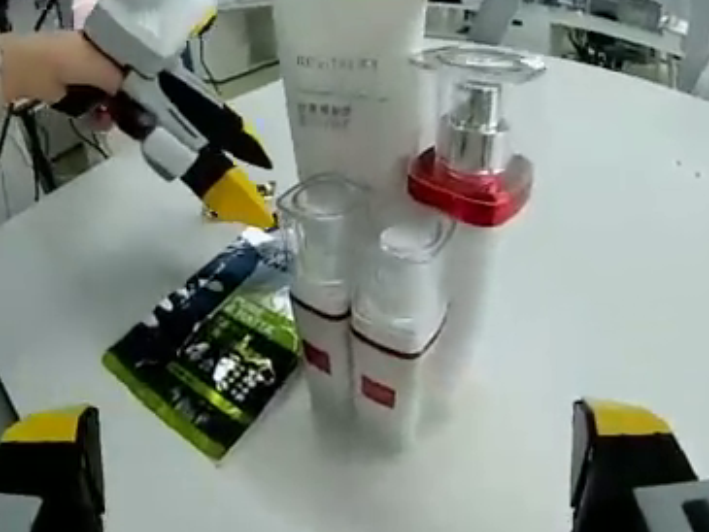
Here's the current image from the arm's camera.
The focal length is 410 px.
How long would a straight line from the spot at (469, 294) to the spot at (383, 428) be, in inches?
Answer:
Somewhere around 3 in.
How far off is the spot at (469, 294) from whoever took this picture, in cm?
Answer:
Maybe 14 cm.
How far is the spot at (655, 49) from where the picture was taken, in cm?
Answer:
Looks like 159 cm.
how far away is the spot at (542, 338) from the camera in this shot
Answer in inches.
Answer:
Depth: 9 in.
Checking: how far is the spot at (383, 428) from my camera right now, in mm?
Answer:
It's roughly 176 mm from the lens.
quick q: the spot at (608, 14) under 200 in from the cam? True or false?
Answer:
true
